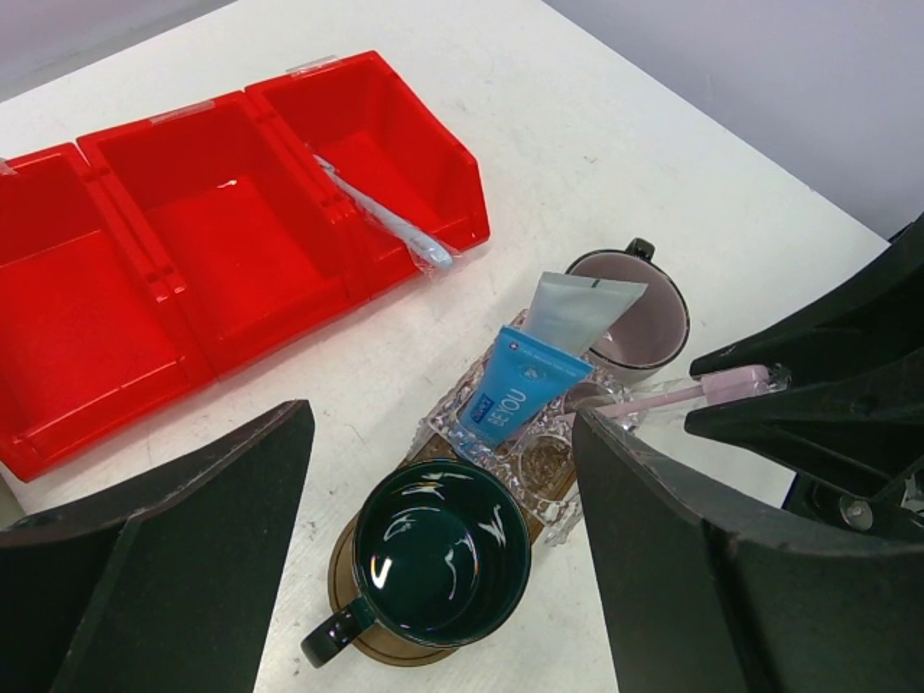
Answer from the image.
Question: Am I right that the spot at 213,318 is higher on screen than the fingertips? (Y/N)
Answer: Y.

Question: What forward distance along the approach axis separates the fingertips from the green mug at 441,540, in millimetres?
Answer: About 47 mm.

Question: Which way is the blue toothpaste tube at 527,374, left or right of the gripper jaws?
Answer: Right for the blue toothpaste tube at 527,374.

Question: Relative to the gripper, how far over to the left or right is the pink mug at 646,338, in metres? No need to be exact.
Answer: Estimate: 0.14 m right.

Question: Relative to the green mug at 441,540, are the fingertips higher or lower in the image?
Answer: In the image, the fingertips appear higher than the green mug at 441,540.

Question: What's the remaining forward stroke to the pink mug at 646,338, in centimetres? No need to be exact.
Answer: I'd say 18 cm.

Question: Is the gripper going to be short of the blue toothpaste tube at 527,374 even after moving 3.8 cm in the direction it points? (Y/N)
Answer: Y.

